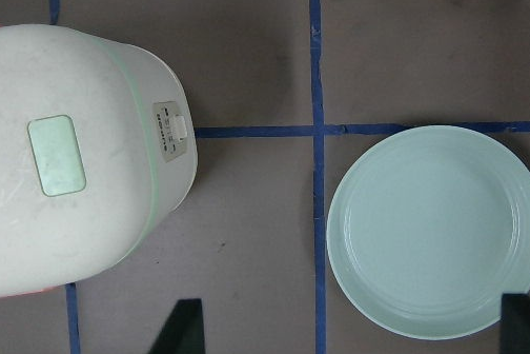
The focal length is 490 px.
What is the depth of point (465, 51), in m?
0.46
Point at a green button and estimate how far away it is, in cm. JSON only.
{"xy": [52, 134], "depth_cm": 28.1}
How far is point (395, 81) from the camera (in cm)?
46.0
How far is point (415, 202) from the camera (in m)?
0.46
